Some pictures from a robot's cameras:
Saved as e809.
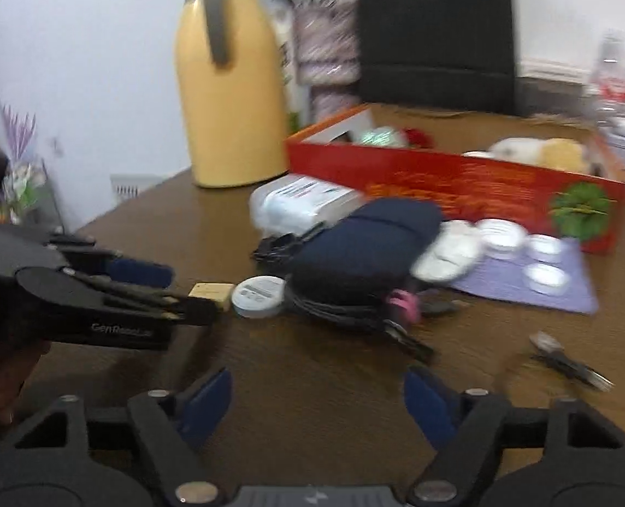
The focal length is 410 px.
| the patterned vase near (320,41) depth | 600 mm |
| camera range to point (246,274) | 322 mm |
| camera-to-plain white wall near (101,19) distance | 956 mm |
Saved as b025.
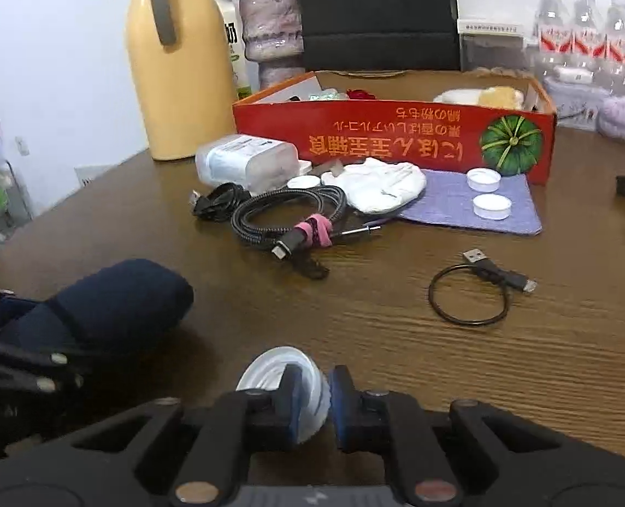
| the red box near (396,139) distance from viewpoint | 363 mm |
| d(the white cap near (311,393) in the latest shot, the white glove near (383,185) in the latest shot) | 214 mm |
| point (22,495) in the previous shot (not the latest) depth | 43 mm |
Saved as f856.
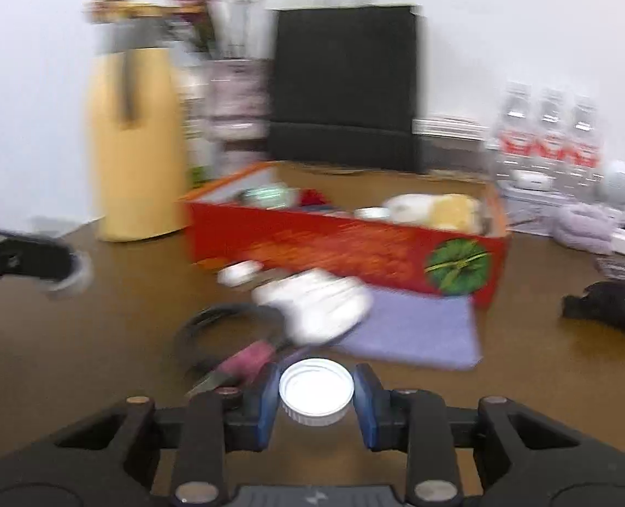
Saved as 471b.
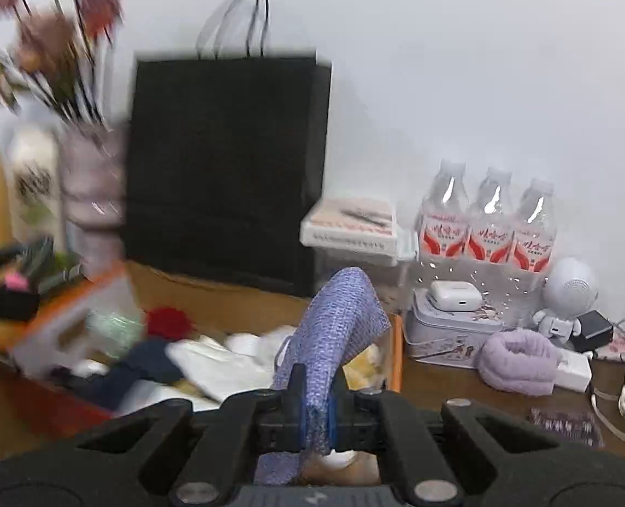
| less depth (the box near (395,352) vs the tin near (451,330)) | the box |
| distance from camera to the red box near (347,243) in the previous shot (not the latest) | 367 mm |
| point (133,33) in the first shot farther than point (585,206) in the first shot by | 647 mm |
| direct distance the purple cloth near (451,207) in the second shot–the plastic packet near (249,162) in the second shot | 171 mm |
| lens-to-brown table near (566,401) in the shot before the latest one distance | 228 mm |
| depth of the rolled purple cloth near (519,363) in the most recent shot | 377 mm |
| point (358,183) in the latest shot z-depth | 535 mm |
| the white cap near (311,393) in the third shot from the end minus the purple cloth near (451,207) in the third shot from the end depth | -172 mm |
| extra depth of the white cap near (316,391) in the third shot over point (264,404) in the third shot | 31 mm |
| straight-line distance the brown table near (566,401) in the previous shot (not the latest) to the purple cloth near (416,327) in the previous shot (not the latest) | 132 mm |
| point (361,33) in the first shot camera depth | 578 mm |
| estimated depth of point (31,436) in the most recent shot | 263 mm |
